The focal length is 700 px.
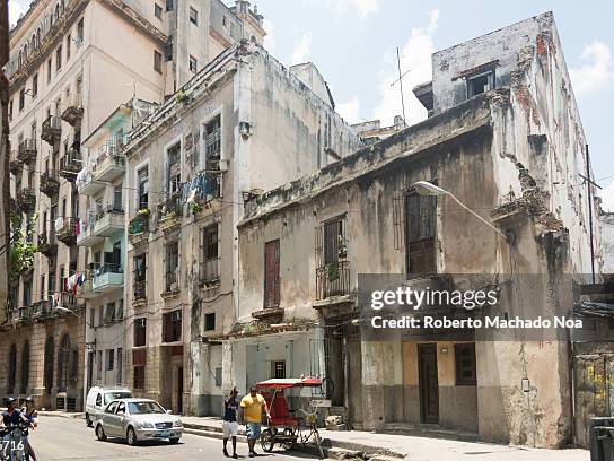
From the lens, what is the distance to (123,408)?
20695 millimetres

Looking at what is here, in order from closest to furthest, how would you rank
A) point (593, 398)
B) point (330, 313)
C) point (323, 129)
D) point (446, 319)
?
point (593, 398) < point (446, 319) < point (330, 313) < point (323, 129)

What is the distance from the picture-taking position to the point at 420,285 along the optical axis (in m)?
18.7

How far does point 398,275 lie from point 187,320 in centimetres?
1266

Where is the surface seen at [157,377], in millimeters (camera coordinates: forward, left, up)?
(31222, 6739, -6637)

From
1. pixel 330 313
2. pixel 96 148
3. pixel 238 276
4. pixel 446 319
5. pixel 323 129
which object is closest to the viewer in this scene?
pixel 446 319

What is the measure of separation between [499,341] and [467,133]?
5.34m

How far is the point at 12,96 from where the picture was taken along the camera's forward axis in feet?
185

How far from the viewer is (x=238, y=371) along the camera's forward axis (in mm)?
26118

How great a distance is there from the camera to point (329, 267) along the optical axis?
2228 centimetres

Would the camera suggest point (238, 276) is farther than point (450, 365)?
Yes

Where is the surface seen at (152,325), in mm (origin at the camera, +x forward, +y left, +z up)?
(32231, 7168, -4437)

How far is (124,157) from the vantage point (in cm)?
3678

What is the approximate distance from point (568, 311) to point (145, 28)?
114ft

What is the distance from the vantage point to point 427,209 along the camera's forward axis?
761 inches

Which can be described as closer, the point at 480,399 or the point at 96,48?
the point at 480,399

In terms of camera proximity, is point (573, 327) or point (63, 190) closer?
point (573, 327)

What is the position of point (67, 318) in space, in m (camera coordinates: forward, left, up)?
(41.92, 14.54, -5.30)

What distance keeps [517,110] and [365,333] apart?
294 inches

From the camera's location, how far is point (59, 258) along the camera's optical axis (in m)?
44.9

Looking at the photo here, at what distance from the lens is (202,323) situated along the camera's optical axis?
28.5m

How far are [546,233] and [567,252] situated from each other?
127 cm

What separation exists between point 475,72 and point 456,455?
13.9 meters
